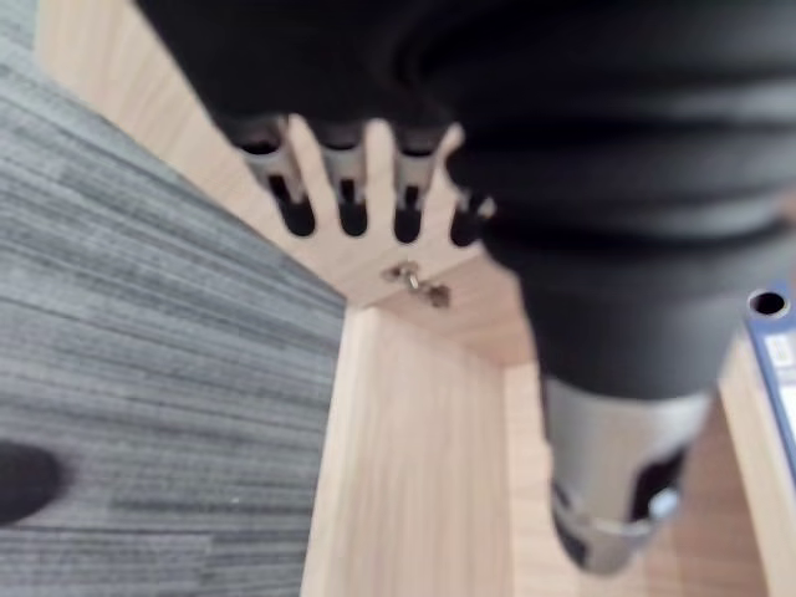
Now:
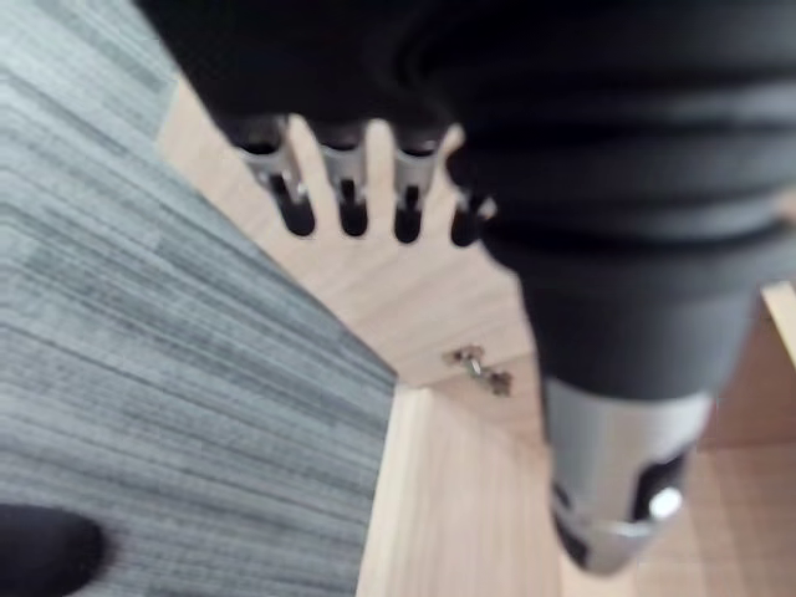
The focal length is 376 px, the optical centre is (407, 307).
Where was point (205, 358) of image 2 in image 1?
[134, 291]
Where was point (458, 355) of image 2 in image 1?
[396, 272]
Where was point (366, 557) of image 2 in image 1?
[323, 465]
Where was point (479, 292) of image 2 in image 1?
hidden
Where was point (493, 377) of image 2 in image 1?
[431, 291]
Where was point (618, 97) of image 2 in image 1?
on the gripper
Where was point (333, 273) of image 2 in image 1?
[257, 194]
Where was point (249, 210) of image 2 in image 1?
[151, 129]
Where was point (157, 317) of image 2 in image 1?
[73, 252]
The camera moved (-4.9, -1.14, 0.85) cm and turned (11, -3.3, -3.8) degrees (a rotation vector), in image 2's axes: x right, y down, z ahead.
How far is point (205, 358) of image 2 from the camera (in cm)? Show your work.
Match in image 1: (134, 291)
Lens distortion: small
Without the rotation = (134, 291) rotated by (-11, 3.3, 3.8) degrees = (164, 346)
Shift in x = 164 − 205 = -41 px
Pixels from centre = 164 − 407 = -243 px
Depth = (focal length × move right − pixels from centre × move ahead) / shift = (376 × (-4.9) − (-243) × 0.85) / (-41) = (-1842.4 − (-206.55)) / (-41) = -1635.85 / (-41) = 39.9 cm
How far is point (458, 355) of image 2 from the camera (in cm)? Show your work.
Match in image 1: (396, 272)
Lens distortion: small
Without the rotation = (396, 272) rotated by (-11, 3.3, 3.8) degrees = (418, 344)
Shift in x = 418 − 458 = -40 px
Pixels from centre = 418 − 407 = 11 px
Depth = (focal length × move right − pixels from centre × move ahead) / shift = (376 × (-4.9) − 11 × 0.85) / (-40) = (-1842.4 − 9.35) / (-40) = -1851.75 / (-40) = 46.3 cm
